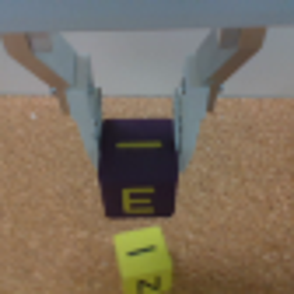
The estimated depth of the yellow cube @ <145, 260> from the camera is 25cm.
